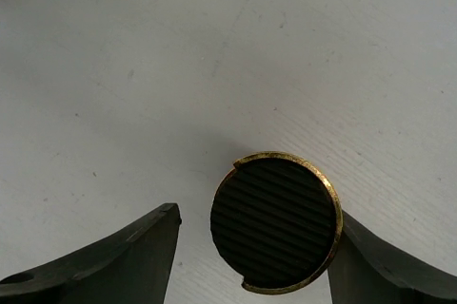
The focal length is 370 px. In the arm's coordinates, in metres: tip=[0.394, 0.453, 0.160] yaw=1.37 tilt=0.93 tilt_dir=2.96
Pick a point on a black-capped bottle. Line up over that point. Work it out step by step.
Black-capped bottle: at (275, 221)
Where the gripper would land: (249, 213)
Offset right in the picture ≈ 0.010 m
Offset up in the picture ≈ -0.001 m
Picture right, in the arm's axes = (cos(yaw), sin(yaw)) = (cos(1.37), sin(1.37)) = (0.199, 0.980)
Picture up, in the arm's axes = (-sin(yaw), cos(yaw)) = (-0.980, 0.199)
Move = offset right · picture right + offset up · picture up = 0.010 · (0.199, 0.980) + (-0.001) · (-0.980, 0.199) = (0.003, 0.010) m
New position = tip + move = (0.394, 0.453) + (0.003, 0.010) = (0.397, 0.463) m
Length of the move = √(0.003² + 0.010²) = 0.010 m
Lined up before moving (within 0.02 m)? 0.010 < 0.02, so yes
